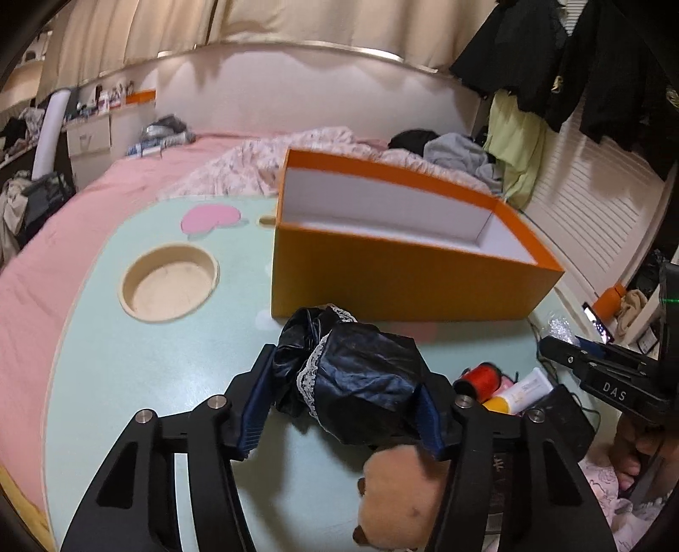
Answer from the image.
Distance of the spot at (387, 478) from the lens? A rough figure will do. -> 8cm
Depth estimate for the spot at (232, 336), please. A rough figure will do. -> 14cm
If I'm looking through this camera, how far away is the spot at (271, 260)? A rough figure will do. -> 19cm
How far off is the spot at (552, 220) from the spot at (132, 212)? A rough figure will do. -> 140cm
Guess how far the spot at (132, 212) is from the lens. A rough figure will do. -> 54cm
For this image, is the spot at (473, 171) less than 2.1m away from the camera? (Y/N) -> Y
